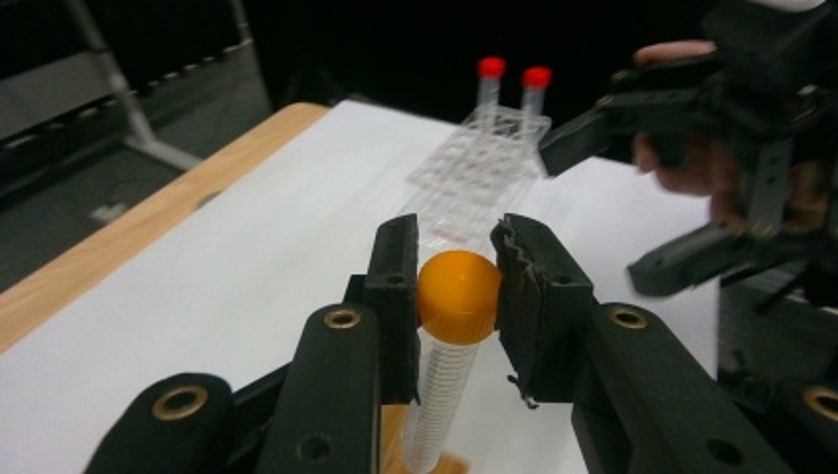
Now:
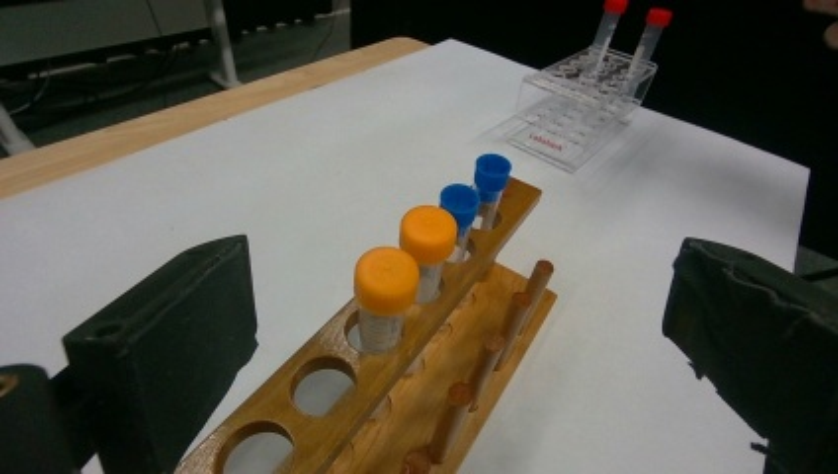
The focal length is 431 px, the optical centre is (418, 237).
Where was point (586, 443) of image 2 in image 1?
out of view
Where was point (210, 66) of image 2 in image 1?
[123, 130]
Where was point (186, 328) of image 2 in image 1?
on the gripper
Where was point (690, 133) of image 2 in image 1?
[600, 170]
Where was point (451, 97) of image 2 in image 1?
[349, 185]
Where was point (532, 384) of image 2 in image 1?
out of view
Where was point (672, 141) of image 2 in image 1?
[583, 187]
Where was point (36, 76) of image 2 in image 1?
out of view
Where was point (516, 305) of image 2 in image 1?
out of view
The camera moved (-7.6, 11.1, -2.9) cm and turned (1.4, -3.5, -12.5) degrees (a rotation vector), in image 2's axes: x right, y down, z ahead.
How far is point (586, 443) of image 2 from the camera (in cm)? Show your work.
Same point in image 1: out of view, so can't triangulate
Estimated depth ≈ 22.8 cm
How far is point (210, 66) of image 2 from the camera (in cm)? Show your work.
Same point in image 1: (123, 130)
Lens distortion: small
With the camera's turn undone = (123, 130) rotated by (-1.4, 3.5, 12.5) degrees = (189, 89)
Parallax in y = 89 - 66 = 23 px
Pixels from centre = 89 - 237 = -148 px
Depth = (focal length · move down - pixels from centre · move ahead) / parallax = (431 · 11.1 - (-148) · (-2.9)) / 23 = (4784.1 - 429.2) / 23 = 4354.9 / 23 = 189.3 cm
